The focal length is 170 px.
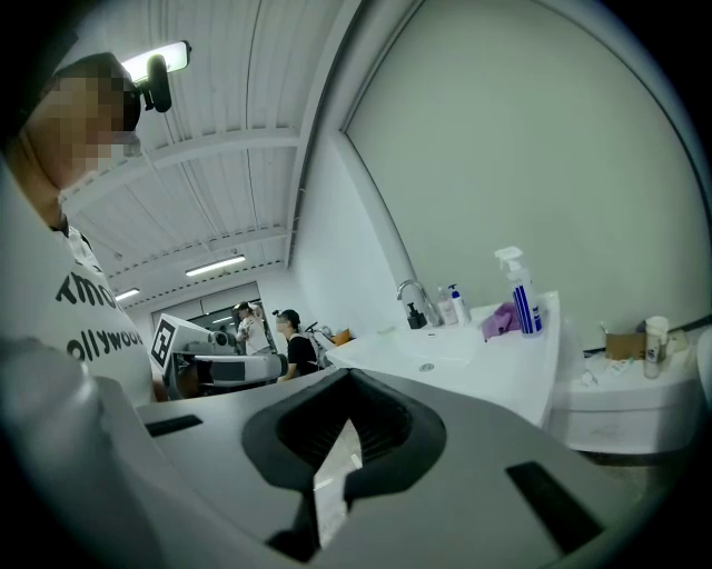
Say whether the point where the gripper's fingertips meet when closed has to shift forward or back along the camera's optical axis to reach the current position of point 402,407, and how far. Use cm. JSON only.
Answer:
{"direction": "back", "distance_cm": 4.4}

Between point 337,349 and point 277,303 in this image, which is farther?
point 277,303

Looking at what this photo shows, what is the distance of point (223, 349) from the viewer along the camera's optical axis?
0.193 metres

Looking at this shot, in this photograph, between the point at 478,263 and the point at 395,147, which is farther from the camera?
the point at 395,147

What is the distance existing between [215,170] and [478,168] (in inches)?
99.60

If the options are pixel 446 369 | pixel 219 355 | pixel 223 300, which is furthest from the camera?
pixel 223 300

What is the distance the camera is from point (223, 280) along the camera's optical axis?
3.862 m

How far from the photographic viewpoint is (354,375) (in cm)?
10.2

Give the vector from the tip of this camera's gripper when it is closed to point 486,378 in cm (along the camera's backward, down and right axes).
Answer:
(-15.5, 13.2, 27.7)

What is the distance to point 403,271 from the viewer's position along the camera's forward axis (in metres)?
1.095

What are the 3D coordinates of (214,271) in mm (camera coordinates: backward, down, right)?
(-3638, -399, -3596)

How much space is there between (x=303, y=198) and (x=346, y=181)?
1.379 m

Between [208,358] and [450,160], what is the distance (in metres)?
1.104

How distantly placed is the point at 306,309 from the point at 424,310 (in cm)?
371.2

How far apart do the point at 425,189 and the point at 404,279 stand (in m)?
0.573

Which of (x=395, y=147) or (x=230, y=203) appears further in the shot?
(x=230, y=203)

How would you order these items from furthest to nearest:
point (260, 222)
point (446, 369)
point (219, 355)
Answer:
1. point (260, 222)
2. point (446, 369)
3. point (219, 355)

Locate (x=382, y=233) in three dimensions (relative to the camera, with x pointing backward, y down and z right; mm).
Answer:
(-1106, -362, 198)

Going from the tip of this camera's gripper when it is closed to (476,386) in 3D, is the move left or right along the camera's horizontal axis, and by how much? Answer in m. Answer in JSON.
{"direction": "right", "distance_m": 0.247}

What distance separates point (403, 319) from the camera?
106.6 centimetres

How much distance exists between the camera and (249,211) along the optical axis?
93.95 inches

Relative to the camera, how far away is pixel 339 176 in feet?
4.141

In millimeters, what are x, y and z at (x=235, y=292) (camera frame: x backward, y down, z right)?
(-3969, 154, -3139)

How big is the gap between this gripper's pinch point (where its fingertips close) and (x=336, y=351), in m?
0.902

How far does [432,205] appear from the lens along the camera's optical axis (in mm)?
855

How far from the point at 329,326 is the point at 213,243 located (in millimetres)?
2708

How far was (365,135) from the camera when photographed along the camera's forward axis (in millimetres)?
1083
